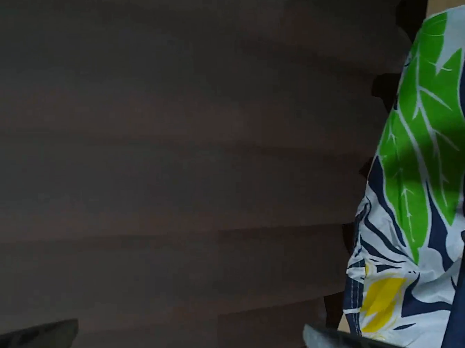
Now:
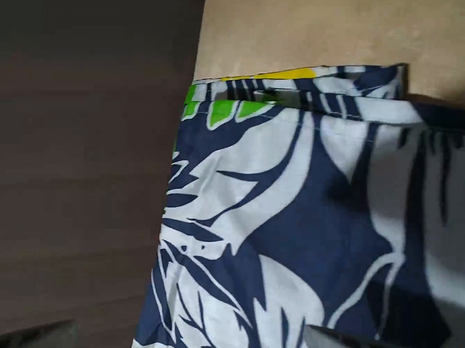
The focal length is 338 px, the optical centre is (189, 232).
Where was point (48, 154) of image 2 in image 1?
[95, 202]
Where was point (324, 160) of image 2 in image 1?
out of view
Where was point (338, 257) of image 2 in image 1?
out of view
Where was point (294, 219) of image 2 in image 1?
out of view
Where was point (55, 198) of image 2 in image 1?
[96, 256]
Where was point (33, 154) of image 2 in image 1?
[78, 201]
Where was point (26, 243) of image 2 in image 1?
[55, 313]
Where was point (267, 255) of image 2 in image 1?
out of view
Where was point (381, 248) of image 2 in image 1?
out of view
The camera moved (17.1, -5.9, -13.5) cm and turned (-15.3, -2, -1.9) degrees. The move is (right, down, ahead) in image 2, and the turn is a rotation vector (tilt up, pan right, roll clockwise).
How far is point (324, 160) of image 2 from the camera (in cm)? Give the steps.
In image 1: out of view, so can't triangulate
Depth by eye ≈ 15.4 cm
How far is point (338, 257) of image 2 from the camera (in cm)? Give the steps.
In image 1: out of view, so can't triangulate
Depth by eye ≈ 15.3 cm
